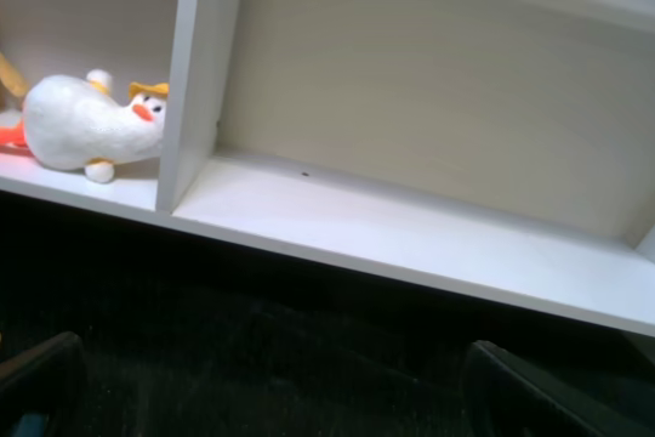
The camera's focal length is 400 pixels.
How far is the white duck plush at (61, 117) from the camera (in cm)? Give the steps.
True span ≈ 7.3 cm
Endpoints: (52, 166), (70, 77)
Span in pixels = √((70 - 52)² + (166 - 77)²) = 91 px
Depth = focal length · true span / span in pixels = 400 · 7.3 / 91 = 32.1 cm
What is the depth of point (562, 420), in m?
0.066
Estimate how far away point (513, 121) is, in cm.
44.6
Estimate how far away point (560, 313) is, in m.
0.330
